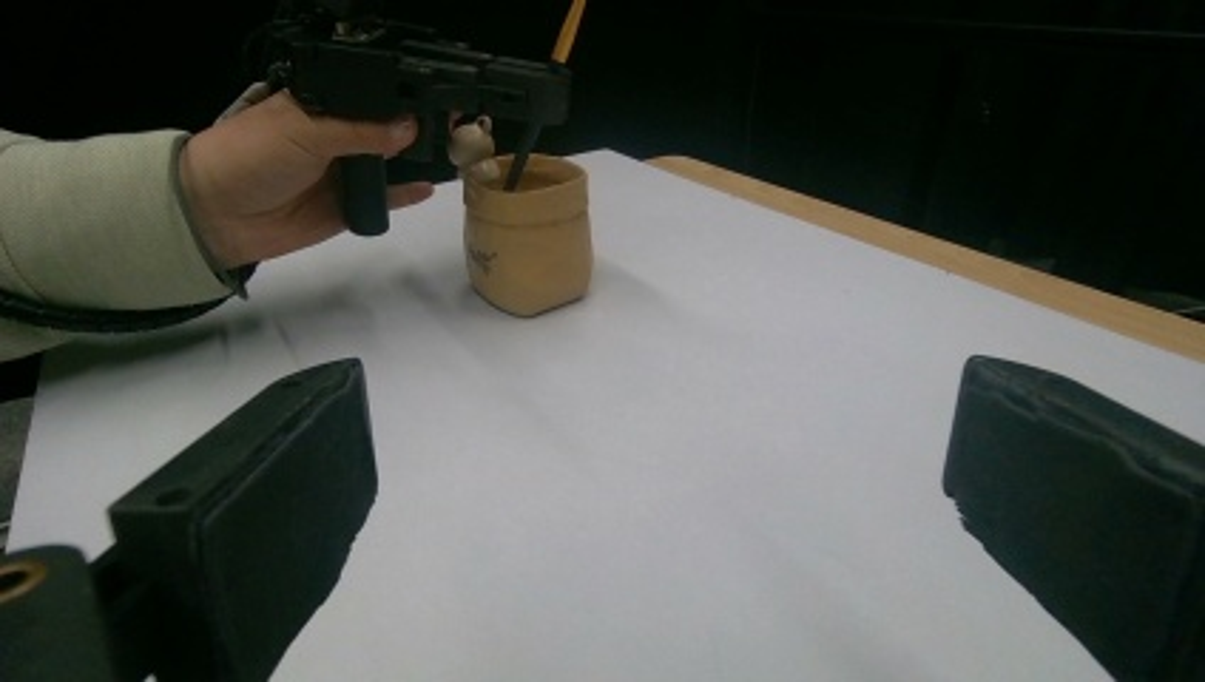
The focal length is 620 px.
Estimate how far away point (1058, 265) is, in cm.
173.7
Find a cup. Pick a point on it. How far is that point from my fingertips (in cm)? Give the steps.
Where the fingertips would meet: at (650, 376), depth ≈ 11.2 cm
Cup: at (532, 234), depth ≈ 34.6 cm
Ahead = object depth - fingertip depth = 34.6 - 11.2 = 23.4 cm
Right of the fingertips ≈ -4.7 cm
Down from the fingertips ≈ -6.6 cm
Total distance = √(ahead² + right² + down²) = √(23.4² + (-4.7)² + (-6.6)²) = 24.8 cm
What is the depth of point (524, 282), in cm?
35.9
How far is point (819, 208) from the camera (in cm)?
57.7
